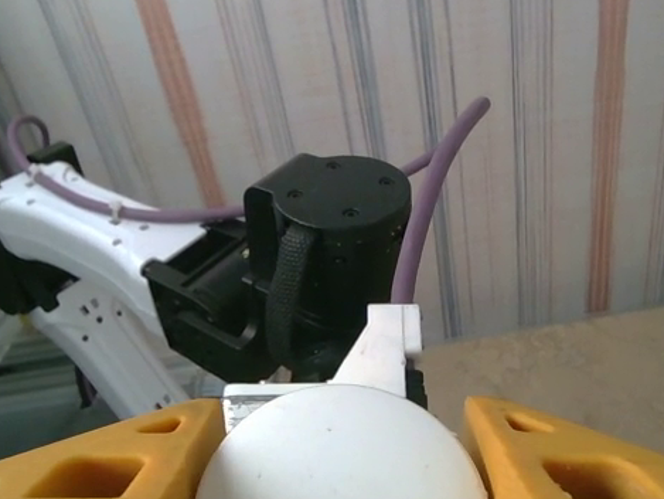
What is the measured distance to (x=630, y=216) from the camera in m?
0.77

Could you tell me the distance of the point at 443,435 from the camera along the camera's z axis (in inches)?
3.12

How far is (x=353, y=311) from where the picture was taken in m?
0.23

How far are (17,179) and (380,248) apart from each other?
311 mm

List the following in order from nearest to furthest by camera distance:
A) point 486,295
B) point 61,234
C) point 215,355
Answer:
1. point 215,355
2. point 61,234
3. point 486,295

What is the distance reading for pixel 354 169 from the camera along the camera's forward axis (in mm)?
244

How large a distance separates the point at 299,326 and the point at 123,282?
145mm

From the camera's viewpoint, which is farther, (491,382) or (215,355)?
(491,382)

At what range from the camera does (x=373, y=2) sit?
62.0cm

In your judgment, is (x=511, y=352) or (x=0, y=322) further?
(x=0, y=322)

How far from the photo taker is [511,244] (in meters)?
0.79

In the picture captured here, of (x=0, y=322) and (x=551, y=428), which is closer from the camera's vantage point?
(x=551, y=428)

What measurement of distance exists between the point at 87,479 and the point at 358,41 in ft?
2.08

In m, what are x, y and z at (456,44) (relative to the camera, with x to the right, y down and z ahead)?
(0.148, -0.242, 0.645)

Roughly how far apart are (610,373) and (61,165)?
2.149ft

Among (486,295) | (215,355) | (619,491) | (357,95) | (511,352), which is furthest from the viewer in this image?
(486,295)

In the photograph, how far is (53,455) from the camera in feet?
0.24

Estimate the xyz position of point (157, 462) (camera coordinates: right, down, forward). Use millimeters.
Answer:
(-22, 27, 71)

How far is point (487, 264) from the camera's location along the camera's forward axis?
0.81 metres

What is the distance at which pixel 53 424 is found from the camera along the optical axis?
0.81 metres

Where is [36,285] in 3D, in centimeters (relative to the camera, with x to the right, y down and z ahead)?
(-22.4, 2.7, 42.6)

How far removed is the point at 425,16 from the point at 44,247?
47.5 cm

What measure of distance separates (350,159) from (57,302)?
0.996ft
